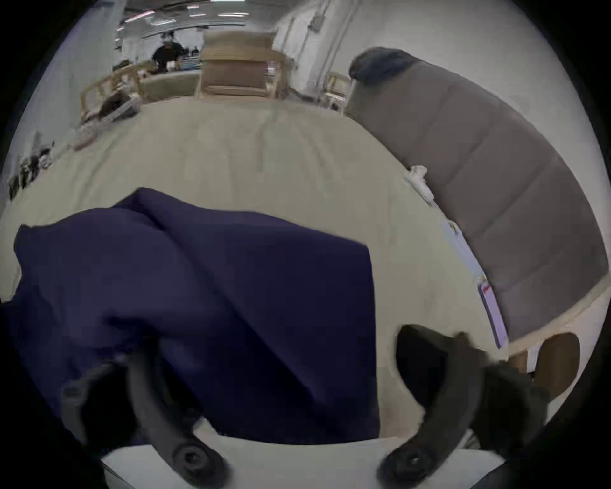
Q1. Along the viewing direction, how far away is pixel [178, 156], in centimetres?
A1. 19.8 centimetres

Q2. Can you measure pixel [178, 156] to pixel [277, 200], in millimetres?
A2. 169 millimetres

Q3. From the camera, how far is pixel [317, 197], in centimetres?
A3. 22.8 centimetres

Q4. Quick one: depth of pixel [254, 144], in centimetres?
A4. 25.9 centimetres

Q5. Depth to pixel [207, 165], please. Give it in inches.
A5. 8.0 inches

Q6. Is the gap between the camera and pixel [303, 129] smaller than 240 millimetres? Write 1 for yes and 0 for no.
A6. 0

